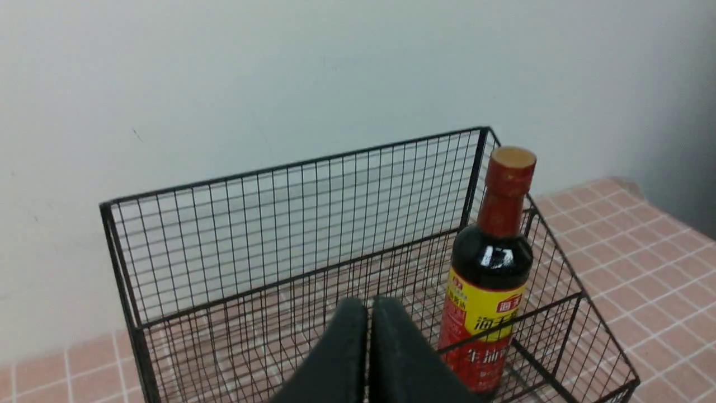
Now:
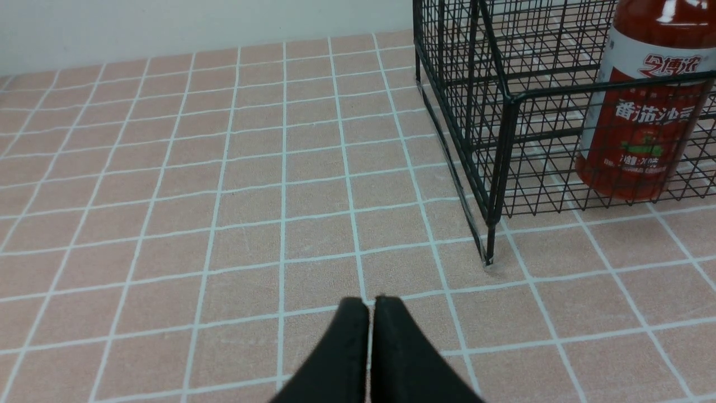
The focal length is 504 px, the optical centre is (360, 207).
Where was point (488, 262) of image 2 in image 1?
out of view
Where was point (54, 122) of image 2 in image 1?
out of view
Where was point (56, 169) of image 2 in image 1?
out of view
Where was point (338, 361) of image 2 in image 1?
on the gripper
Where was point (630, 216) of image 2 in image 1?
out of view
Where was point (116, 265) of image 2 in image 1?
out of view
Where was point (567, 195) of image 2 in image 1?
out of view
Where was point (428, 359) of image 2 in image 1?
on the gripper
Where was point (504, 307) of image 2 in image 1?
out of view
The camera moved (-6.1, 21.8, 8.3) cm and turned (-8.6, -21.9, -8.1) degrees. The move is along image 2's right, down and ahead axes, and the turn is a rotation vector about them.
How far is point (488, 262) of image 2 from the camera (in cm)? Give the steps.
In image 1: out of view, so can't triangulate
Depth by eye ~ 30.2 cm
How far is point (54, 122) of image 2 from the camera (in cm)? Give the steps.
In image 1: out of view, so can't triangulate
Depth by eye ~ 46.8 cm
